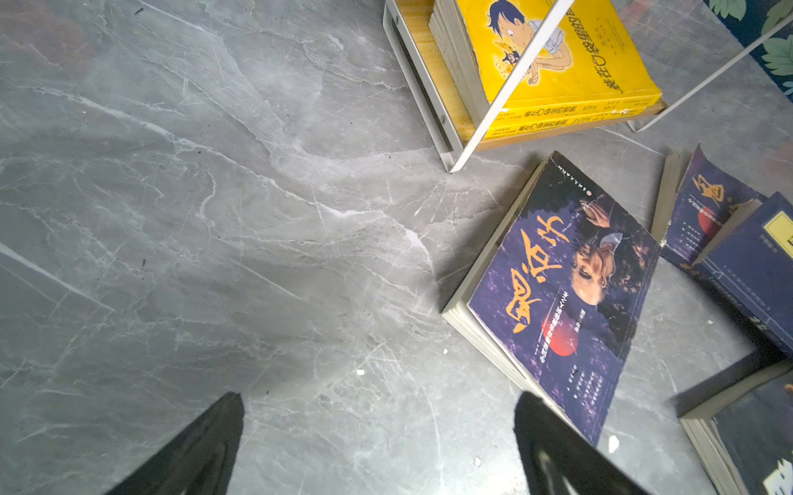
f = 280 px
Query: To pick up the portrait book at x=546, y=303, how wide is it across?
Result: approx. 14.8 cm
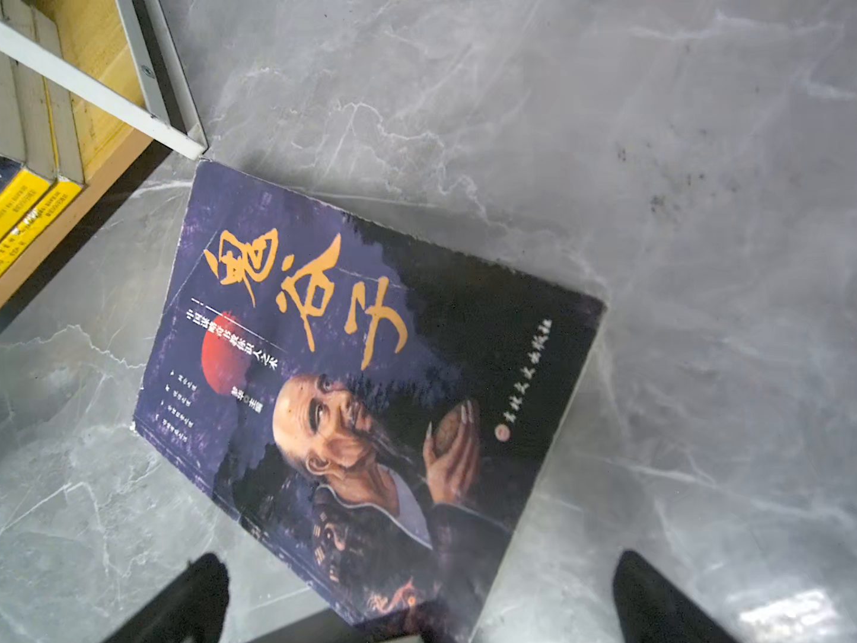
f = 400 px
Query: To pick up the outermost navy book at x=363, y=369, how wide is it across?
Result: approx. 14.5 cm
